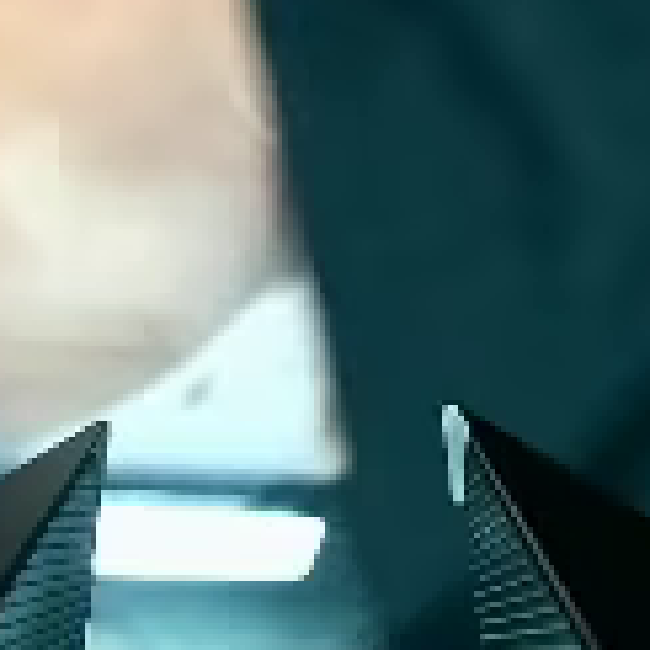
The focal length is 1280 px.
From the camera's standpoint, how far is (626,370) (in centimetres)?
23.2

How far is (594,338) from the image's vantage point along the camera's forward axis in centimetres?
22.5

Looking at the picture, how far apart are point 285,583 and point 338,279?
0.206ft

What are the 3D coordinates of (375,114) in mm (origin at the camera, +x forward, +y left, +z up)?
(185, -7, 31)

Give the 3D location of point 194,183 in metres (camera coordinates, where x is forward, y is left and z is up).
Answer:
(0.180, 0.018, 0.020)

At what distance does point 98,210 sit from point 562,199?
0.075 m

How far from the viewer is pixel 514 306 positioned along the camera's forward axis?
0.704 feet

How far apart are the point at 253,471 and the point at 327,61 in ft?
0.236

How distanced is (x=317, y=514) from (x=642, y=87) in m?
0.090

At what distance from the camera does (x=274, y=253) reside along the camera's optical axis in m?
0.192

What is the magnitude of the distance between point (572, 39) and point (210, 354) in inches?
2.84

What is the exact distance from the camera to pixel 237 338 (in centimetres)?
19.7

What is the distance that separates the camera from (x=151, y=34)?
0.544 feet

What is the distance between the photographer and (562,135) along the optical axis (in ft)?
0.654

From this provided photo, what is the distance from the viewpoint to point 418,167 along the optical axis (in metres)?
0.193

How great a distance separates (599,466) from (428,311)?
0.057 metres

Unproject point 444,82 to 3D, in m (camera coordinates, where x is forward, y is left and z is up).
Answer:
(0.186, -0.017, 0.035)

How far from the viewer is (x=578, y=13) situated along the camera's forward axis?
188 millimetres
